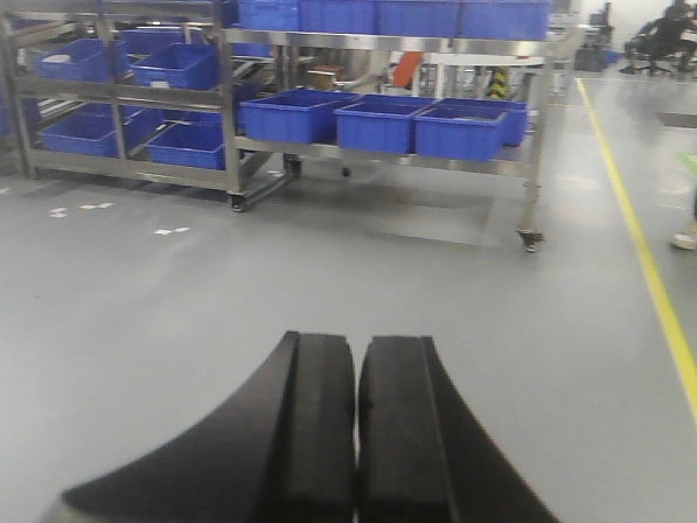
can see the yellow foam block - no
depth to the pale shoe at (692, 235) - 2.62 metres
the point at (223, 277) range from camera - 2.24 metres
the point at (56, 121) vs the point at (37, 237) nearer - the point at (37, 237)
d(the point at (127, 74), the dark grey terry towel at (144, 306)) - no dark grey terry towel in this image
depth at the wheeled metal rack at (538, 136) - 2.36 metres
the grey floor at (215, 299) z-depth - 2.07 metres
